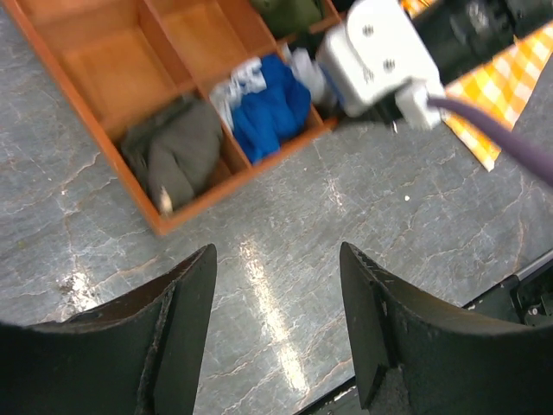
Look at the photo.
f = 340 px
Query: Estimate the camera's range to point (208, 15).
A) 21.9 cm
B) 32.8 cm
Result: B) 32.8 cm
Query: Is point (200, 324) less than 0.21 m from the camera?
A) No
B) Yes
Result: B) Yes
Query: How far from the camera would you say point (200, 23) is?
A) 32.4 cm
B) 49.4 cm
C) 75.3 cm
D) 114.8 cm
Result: A) 32.4 cm
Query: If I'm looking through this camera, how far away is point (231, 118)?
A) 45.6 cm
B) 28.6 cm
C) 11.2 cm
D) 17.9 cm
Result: B) 28.6 cm
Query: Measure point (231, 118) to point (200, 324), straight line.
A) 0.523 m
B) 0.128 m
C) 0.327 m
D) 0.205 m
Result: D) 0.205 m
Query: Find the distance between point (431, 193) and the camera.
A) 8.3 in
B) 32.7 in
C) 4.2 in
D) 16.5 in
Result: D) 16.5 in
